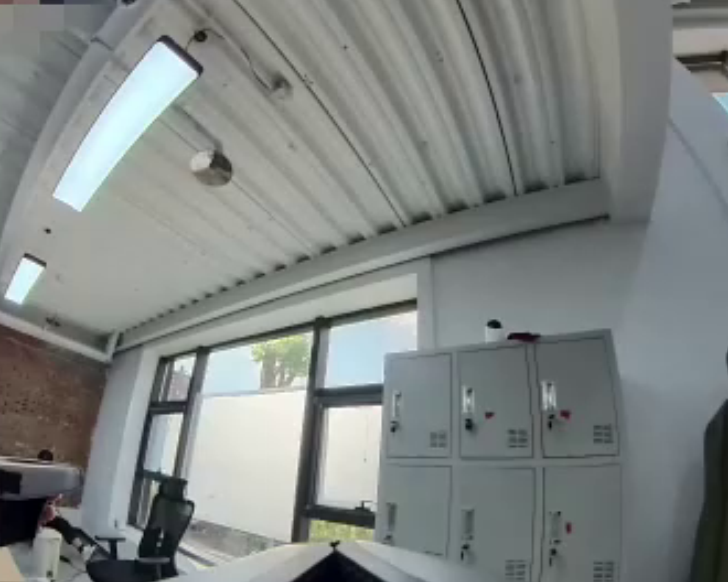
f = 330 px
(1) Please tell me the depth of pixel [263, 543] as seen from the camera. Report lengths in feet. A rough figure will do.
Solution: 7 feet
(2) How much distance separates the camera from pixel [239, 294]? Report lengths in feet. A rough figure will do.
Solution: 10 feet
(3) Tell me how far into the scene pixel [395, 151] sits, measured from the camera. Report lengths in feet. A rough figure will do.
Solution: 6 feet
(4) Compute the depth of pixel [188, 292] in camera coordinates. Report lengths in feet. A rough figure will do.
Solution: 10 feet
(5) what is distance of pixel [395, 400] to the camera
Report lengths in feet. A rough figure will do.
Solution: 4 feet
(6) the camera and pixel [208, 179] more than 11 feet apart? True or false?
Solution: False
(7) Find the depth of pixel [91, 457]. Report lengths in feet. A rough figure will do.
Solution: 11 feet
